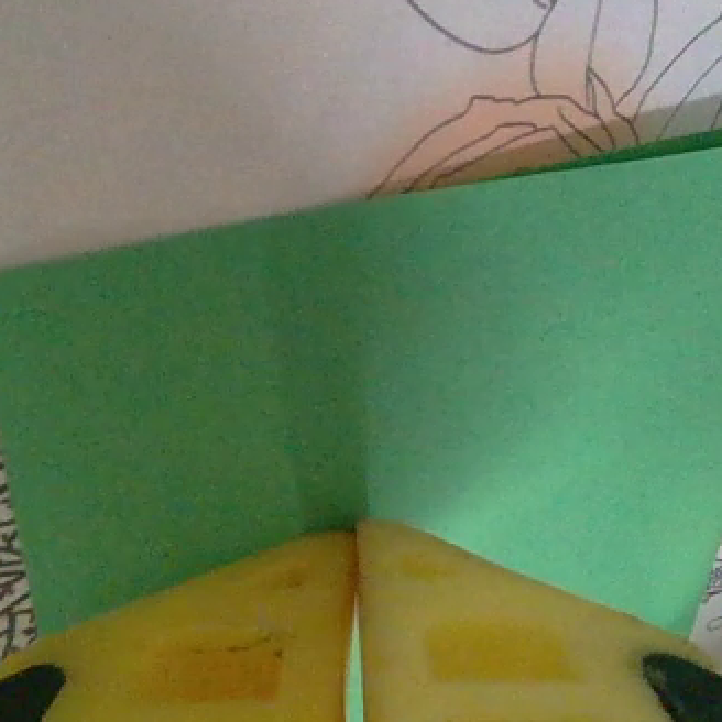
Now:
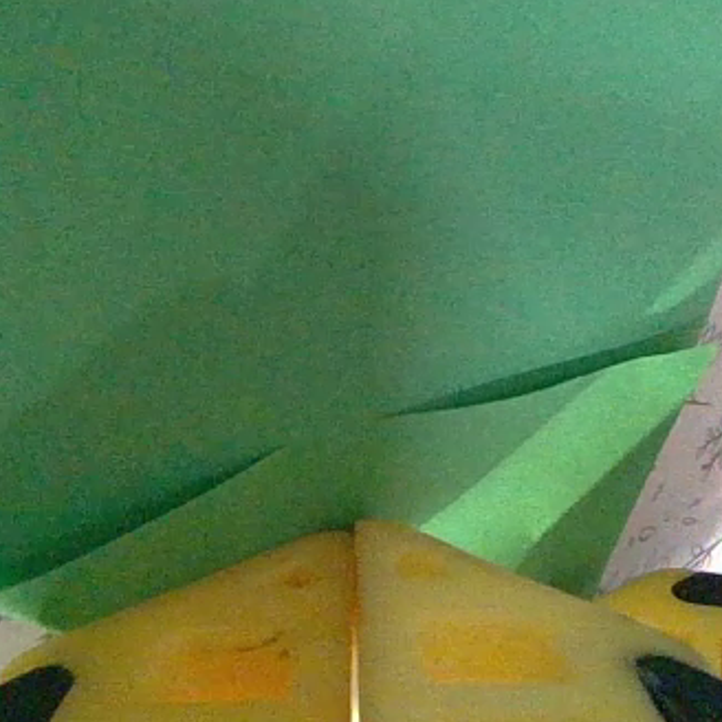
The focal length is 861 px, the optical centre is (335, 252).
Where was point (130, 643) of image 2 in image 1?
on the gripper
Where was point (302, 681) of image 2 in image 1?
on the gripper
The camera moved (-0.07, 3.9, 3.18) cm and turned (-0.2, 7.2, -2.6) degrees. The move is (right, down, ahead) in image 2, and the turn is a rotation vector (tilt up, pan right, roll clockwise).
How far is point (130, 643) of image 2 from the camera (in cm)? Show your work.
Same point in image 1: it moves with the camera, so can't triangulate
Depth by eye ≈ 6.7 cm
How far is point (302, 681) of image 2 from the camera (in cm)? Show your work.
Same point in image 1: it moves with the camera, so can't triangulate
Depth by eye ≈ 6.2 cm
